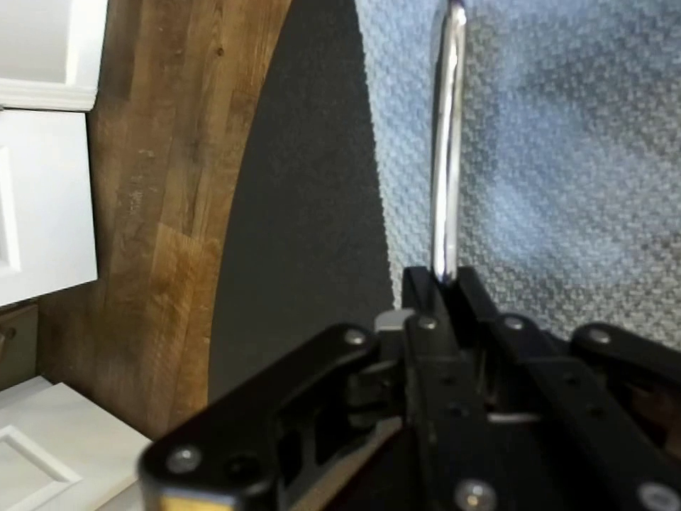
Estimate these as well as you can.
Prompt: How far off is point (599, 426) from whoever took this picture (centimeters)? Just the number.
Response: 8.4

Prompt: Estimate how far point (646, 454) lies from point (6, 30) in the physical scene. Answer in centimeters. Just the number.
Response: 142.6

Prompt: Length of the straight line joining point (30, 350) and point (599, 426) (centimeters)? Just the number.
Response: 198.5

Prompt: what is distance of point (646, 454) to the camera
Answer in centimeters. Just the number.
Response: 7.5

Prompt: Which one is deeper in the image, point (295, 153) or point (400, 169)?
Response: point (295, 153)

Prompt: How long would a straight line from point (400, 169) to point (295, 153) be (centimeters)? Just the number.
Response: 5.5

